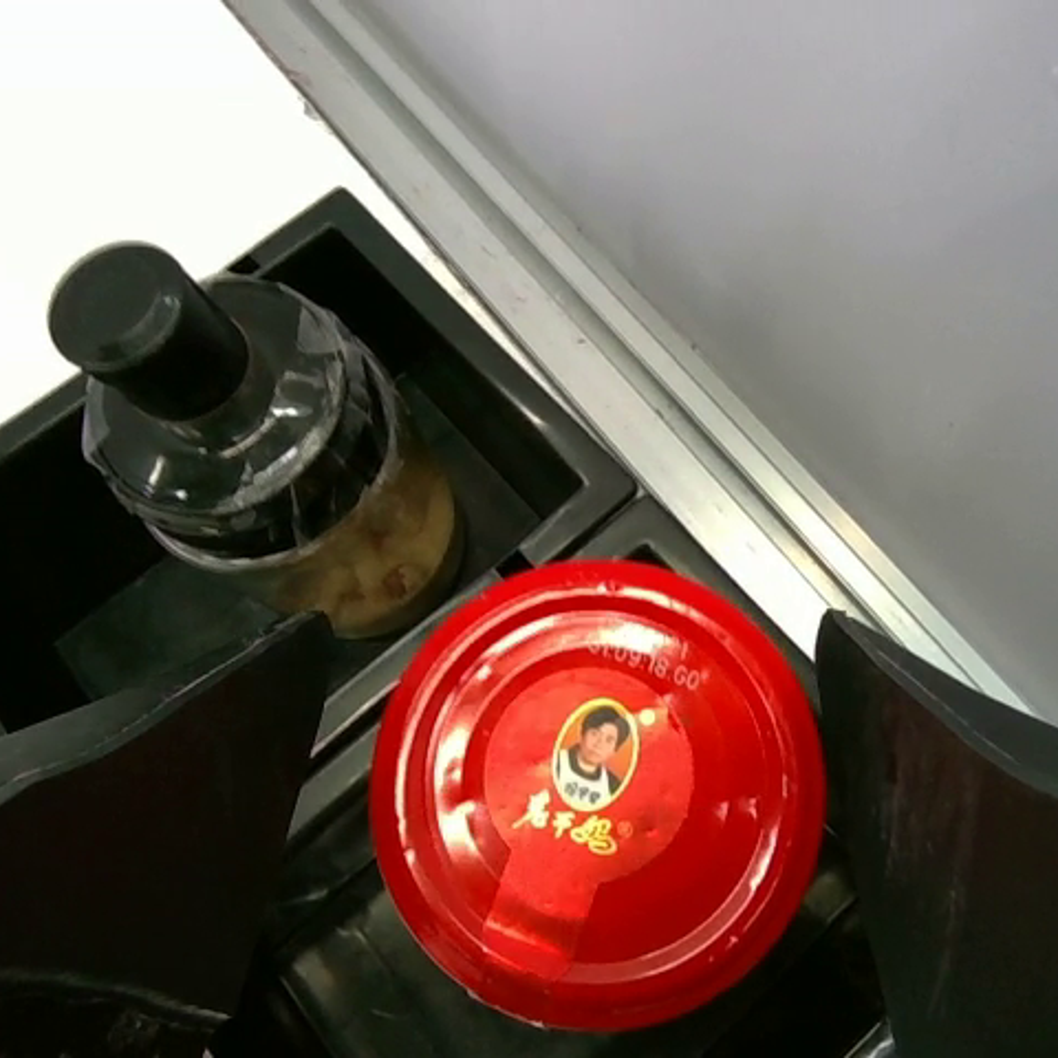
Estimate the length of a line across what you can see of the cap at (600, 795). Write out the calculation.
Actual size ~ 6.5 cm
Opposite edges: (371, 795), (823, 795)
Size in the image = 823 - 371 = 452 px
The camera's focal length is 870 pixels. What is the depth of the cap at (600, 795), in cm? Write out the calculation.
Distance = focal length * actual size / size in the image = 870 * 6.5 / 452 = 12.5 cm
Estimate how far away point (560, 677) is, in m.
0.126
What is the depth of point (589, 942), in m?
0.116
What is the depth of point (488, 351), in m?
0.213
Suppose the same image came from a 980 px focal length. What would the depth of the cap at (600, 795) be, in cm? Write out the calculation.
Distance = focal length * actual size / size in the image = 980 * 6.5 / 452 = 14.1 cm
